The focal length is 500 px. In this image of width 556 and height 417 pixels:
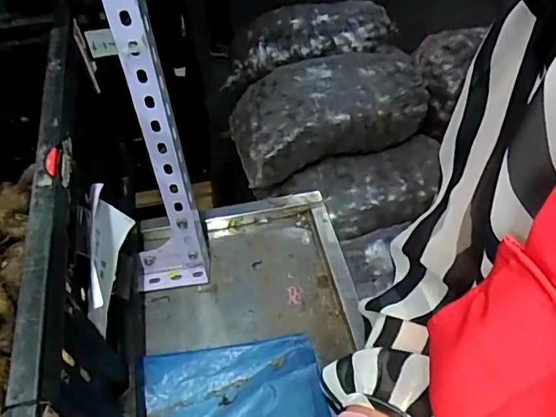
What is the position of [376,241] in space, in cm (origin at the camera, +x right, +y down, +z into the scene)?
(24.2, 8.1, 122.6)

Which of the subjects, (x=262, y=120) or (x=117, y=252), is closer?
(x=117, y=252)

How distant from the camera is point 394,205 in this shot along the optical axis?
4.353 feet

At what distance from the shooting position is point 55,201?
0.329 metres

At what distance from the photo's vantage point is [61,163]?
1.160ft

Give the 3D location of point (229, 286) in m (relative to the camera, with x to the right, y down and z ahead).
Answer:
(-0.054, 0.088, 0.560)

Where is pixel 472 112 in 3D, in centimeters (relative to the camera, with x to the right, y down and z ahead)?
(10.5, -5.2, 26.9)

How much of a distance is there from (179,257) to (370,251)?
0.711 meters

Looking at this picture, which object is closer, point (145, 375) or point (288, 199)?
point (145, 375)

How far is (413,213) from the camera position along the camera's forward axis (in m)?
1.306

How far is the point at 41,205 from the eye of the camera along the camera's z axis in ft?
1.054

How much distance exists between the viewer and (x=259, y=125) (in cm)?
129.3

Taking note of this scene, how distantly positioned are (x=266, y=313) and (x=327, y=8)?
1208 millimetres

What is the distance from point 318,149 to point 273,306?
0.836m

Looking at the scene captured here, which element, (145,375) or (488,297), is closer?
(488,297)

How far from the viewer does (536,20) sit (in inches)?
8.35

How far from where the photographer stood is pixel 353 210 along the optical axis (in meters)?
1.321

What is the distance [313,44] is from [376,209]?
0.545m

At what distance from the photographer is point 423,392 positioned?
30.8 centimetres

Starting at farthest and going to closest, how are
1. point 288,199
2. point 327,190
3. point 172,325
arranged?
point 327,190 → point 288,199 → point 172,325

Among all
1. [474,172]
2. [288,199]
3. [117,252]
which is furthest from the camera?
[288,199]

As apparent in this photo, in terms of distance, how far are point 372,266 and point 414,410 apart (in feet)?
2.908

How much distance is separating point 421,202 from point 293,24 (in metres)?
0.648
